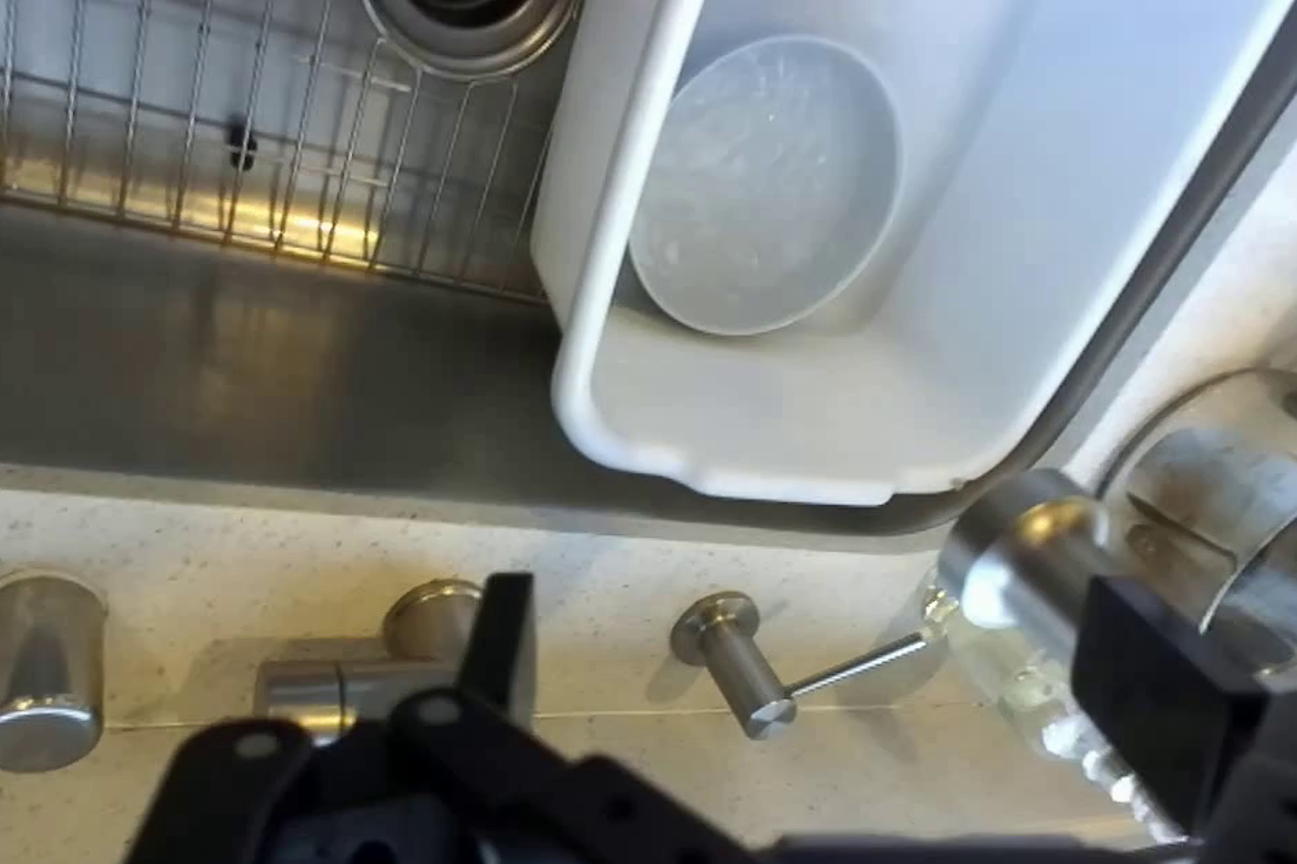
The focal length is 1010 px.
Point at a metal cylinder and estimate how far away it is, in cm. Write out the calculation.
Location: (40, 610)
Edge pixels: (34, 770), (42, 571)
Size in the image = sqrt((42 - 34)**2 + (770 - 571)**2) = 199 px
Actual size ~ 7.5 cm
Depth = focal length * actual size / size in the image = 1010 * 7.5 / 199 = 38.1 cm
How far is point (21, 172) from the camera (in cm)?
51.9
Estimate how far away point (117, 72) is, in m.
0.512
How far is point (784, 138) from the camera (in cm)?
57.2
